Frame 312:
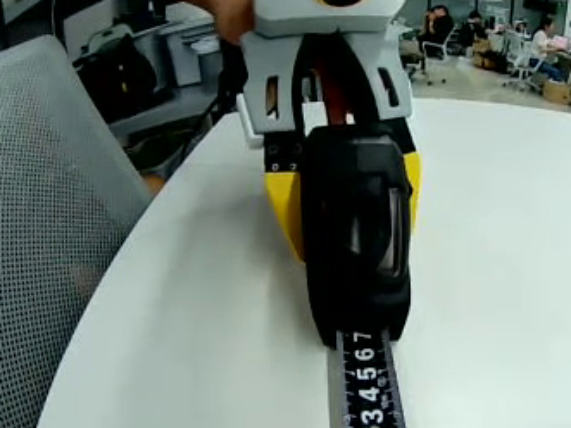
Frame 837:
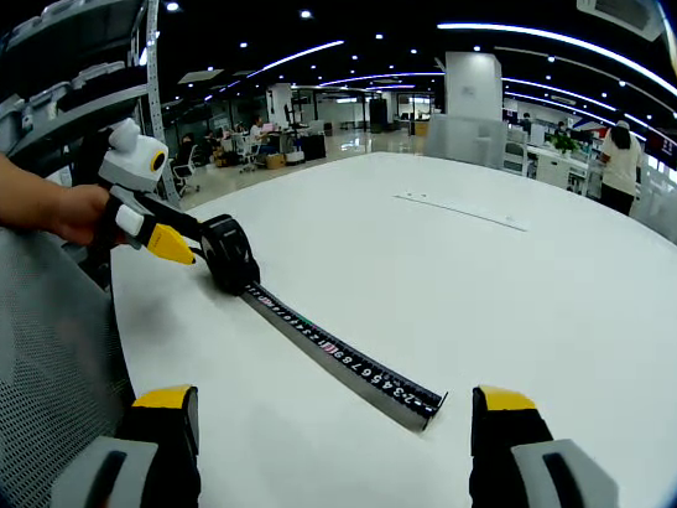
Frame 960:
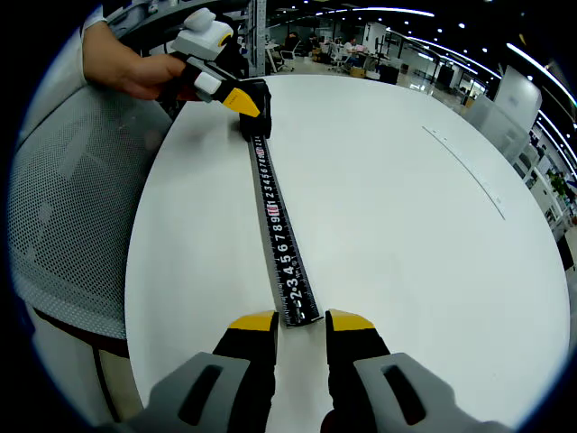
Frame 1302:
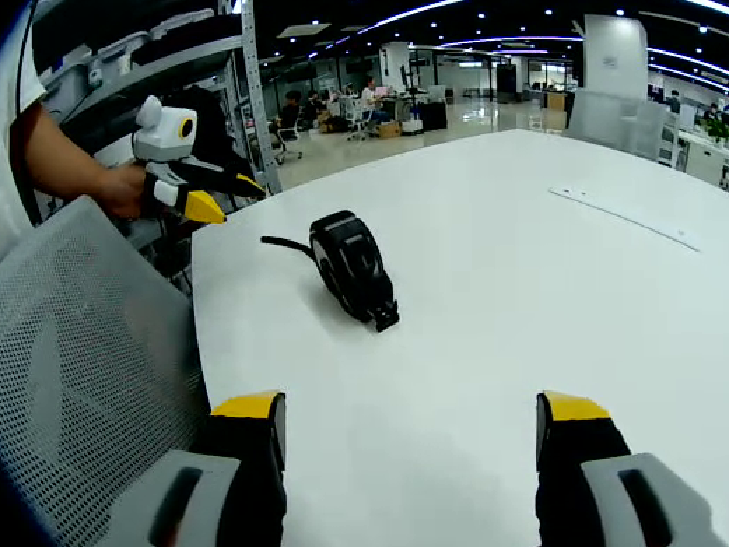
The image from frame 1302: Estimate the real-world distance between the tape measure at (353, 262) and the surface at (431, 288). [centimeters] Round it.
9
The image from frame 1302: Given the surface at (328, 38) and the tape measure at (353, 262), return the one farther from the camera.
surface at (328, 38)
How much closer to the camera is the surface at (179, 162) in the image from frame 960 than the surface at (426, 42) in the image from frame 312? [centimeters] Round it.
409
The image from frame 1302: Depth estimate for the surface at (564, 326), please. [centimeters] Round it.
22
